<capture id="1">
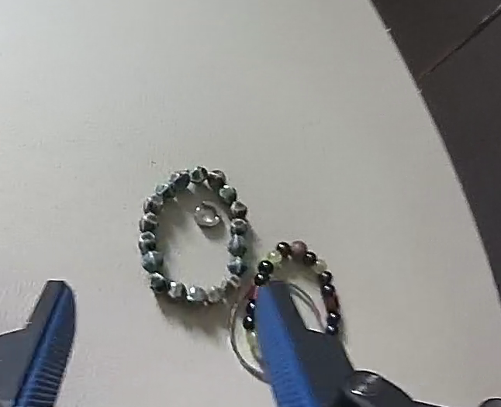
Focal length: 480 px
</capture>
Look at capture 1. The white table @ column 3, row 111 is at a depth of 8 inches.
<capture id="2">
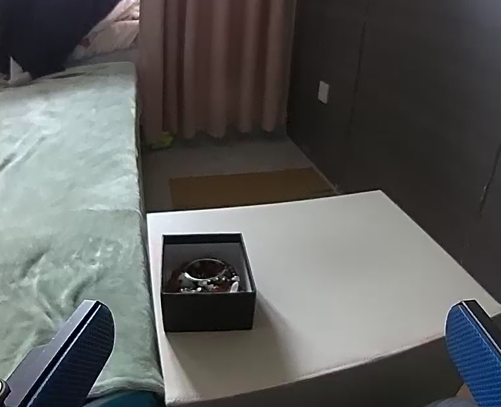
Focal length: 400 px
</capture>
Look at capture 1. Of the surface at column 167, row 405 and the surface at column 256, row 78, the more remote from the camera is the surface at column 256, row 78.
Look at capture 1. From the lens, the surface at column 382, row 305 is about 10 inches away.
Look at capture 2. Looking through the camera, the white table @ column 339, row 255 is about 23 inches away.
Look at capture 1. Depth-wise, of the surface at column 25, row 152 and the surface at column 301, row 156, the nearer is the surface at column 25, row 152.
